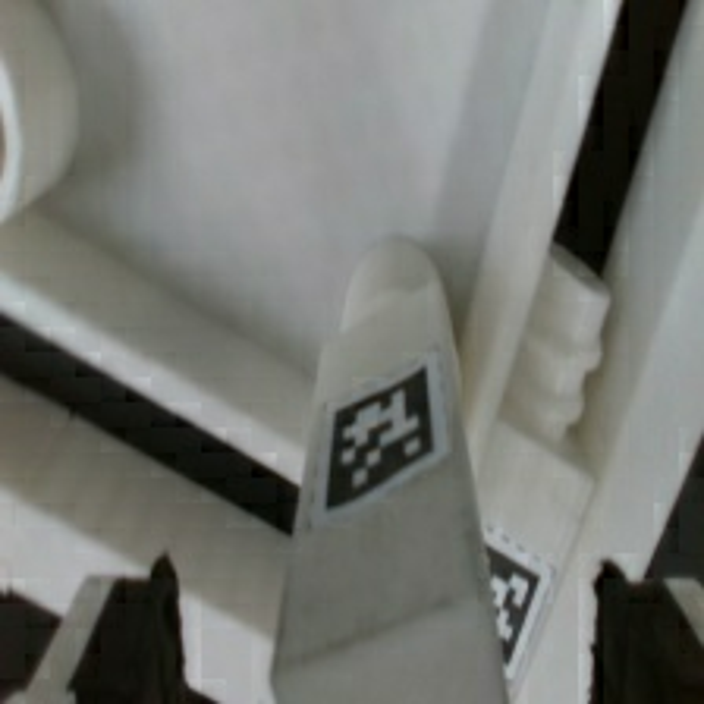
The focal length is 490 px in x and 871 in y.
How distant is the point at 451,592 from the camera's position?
70 mm

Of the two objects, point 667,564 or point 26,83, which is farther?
point 667,564

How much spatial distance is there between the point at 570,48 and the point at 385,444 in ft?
0.243

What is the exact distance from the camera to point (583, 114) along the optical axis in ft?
0.394

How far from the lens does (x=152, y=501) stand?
0.564ft

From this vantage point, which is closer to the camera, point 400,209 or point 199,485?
point 400,209

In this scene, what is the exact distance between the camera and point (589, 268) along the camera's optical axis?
157 mm

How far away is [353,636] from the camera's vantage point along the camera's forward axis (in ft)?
0.238

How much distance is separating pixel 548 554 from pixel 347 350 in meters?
0.072

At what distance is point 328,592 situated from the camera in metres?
0.079

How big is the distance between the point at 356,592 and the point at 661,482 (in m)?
0.106

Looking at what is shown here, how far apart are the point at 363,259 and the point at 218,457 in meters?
0.067

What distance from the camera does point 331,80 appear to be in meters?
0.147

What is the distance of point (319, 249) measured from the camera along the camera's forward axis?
158mm

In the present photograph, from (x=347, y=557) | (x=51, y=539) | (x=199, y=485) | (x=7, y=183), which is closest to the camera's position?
(x=347, y=557)

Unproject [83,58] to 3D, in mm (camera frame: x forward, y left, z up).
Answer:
(146, 80, 48)

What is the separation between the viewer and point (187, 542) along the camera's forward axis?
6.64 inches

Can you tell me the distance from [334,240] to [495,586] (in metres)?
0.078

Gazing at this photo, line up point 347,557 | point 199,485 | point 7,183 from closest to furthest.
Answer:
1. point 347,557
2. point 7,183
3. point 199,485

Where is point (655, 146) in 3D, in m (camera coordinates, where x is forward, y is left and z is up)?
(0.143, -0.086, 0.032)

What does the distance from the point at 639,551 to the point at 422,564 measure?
0.101 meters

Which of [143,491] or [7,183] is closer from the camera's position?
[7,183]

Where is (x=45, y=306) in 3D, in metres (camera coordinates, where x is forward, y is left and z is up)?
(0.147, 0.092, 0.007)
